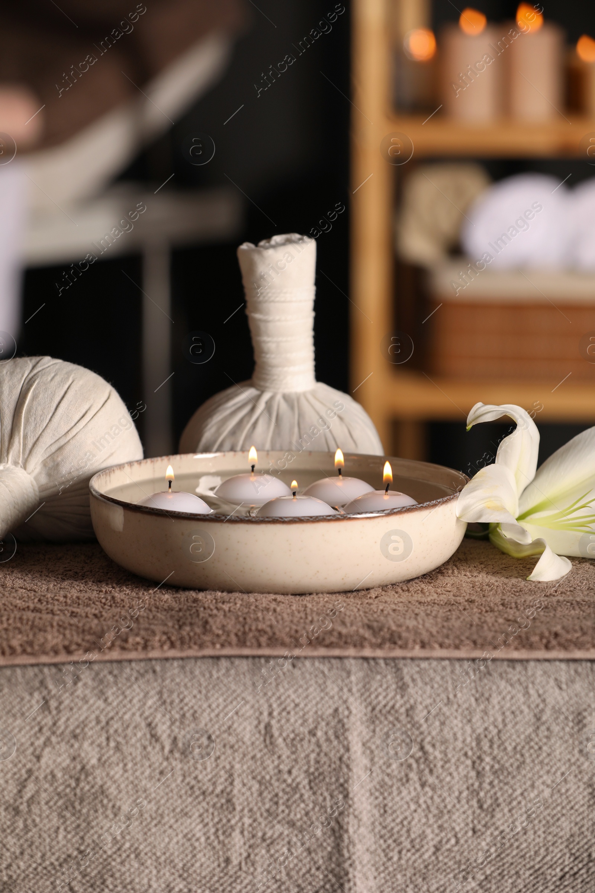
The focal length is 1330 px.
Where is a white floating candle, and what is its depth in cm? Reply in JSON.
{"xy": [294, 506], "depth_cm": 70.1}
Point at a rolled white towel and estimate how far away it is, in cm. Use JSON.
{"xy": [520, 224], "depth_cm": 149.5}
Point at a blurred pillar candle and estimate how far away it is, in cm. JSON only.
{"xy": [535, 67], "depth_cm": 152.5}
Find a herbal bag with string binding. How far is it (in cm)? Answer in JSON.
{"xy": [281, 367], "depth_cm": 88.8}
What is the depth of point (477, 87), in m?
1.533
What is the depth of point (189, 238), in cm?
178.7
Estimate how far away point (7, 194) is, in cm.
141.9
